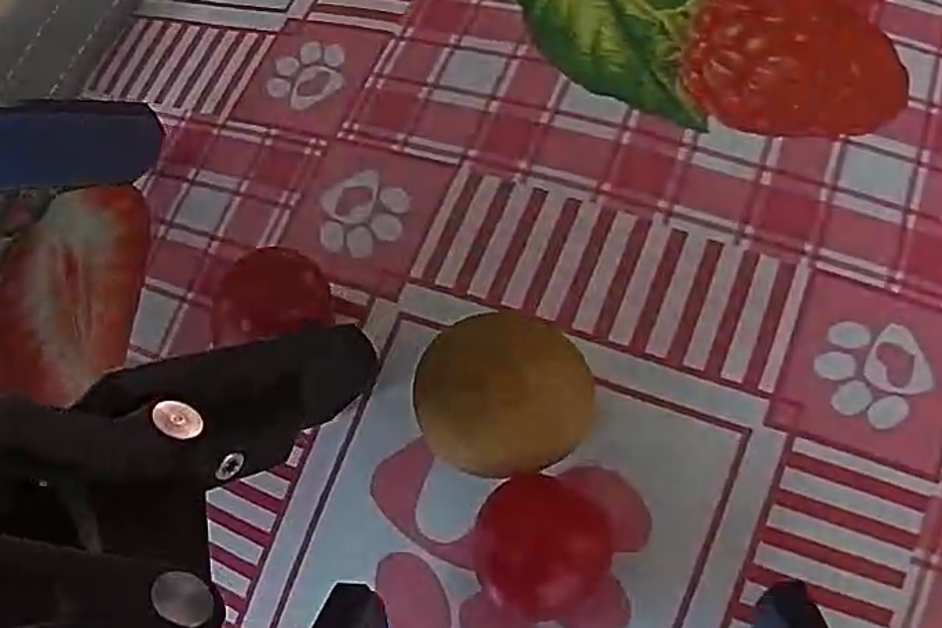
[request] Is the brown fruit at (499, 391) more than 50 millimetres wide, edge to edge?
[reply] no
